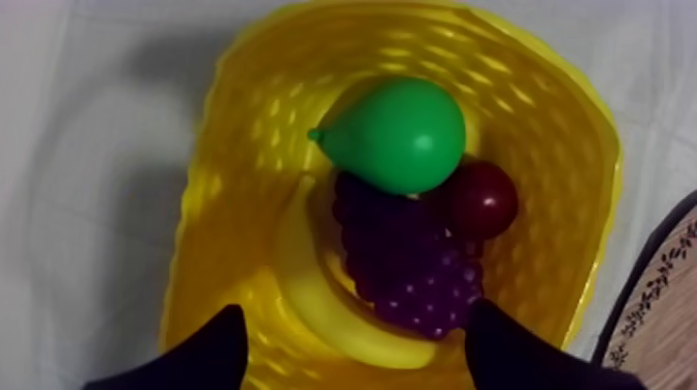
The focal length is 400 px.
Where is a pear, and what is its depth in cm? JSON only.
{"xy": [400, 135], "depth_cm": 19.7}
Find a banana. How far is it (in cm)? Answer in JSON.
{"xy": [322, 303], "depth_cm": 23.7}
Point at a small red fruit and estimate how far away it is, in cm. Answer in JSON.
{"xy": [483, 199], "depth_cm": 21.6}
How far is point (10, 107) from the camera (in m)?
0.24
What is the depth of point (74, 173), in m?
0.27
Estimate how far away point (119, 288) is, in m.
0.28
